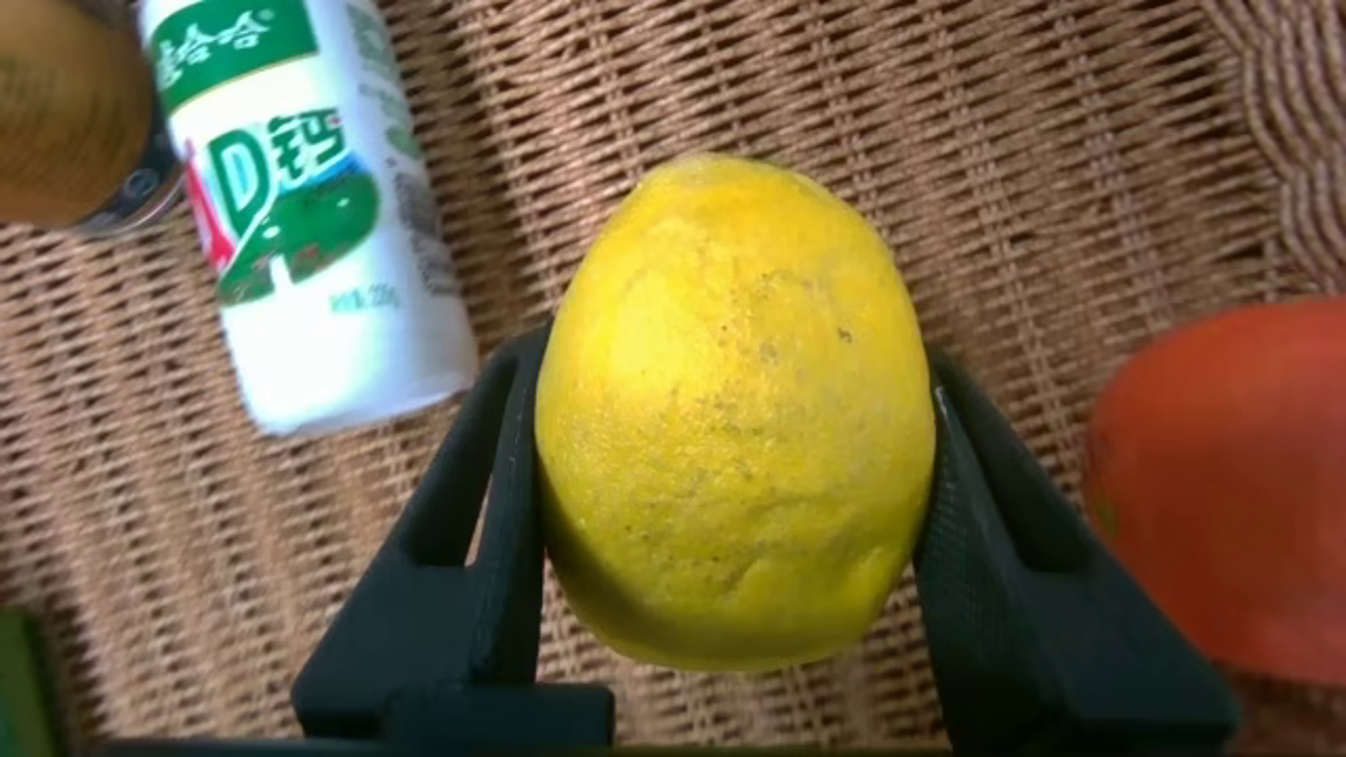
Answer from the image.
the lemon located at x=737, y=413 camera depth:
3.4 inches
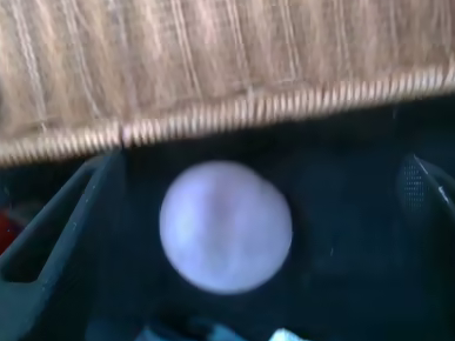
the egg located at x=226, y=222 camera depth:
7.0 inches
